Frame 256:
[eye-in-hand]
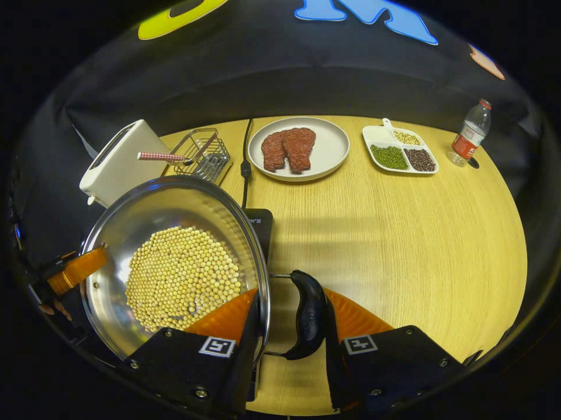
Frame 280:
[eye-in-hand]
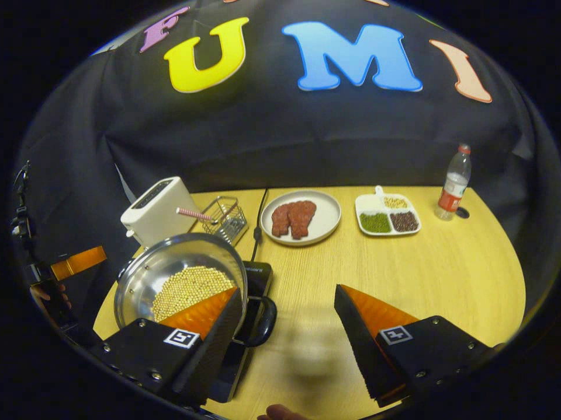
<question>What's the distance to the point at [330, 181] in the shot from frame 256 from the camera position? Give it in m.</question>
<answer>0.327</answer>
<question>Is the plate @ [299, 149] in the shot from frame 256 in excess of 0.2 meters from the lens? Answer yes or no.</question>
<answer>yes</answer>
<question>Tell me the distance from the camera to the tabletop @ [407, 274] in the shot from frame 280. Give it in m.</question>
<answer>0.282</answer>
